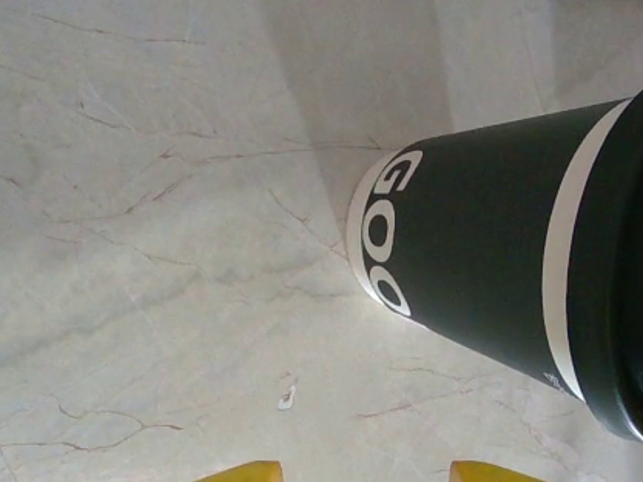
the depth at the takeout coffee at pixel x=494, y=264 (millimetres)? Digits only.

141

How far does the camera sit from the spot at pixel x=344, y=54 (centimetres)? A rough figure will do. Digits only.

20

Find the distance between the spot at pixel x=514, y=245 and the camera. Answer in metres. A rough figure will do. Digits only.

0.13

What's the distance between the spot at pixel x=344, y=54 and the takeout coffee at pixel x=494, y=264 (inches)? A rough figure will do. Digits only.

4

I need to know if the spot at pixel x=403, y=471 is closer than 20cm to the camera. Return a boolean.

False

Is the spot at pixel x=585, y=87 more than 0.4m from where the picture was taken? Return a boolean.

False

